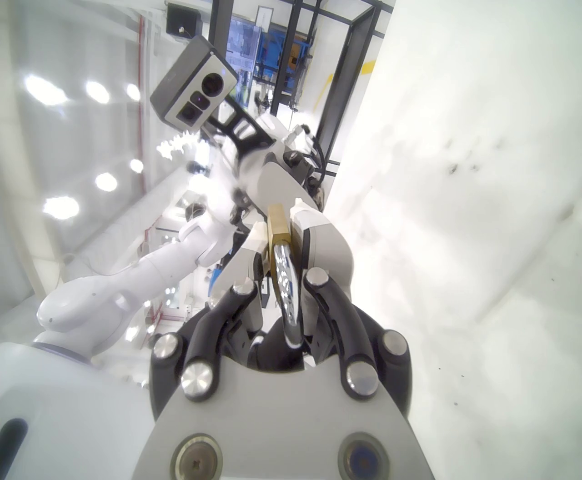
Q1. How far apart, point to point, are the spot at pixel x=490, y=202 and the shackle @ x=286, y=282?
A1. 20.4 centimetres

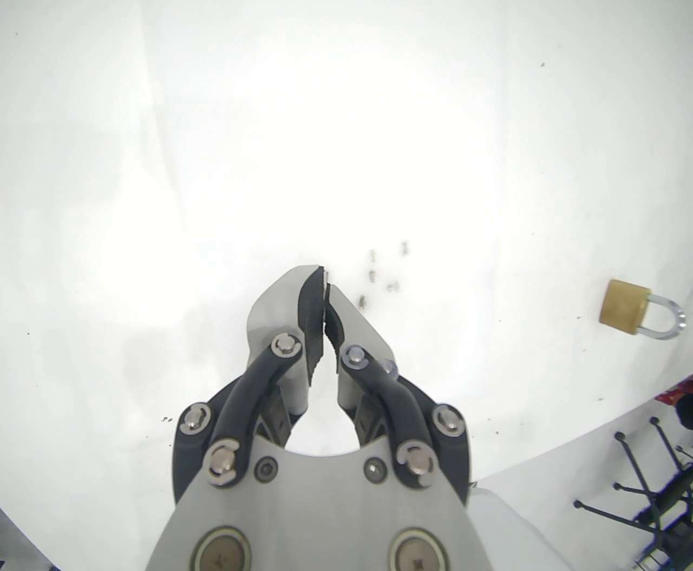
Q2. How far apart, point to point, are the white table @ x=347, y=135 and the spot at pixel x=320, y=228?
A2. 5.5 centimetres

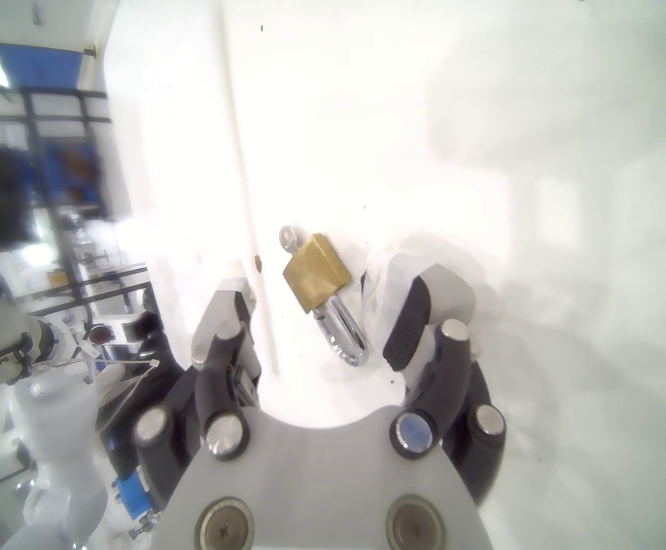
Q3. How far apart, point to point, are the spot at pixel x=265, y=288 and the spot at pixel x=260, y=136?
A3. 11.2 centimetres

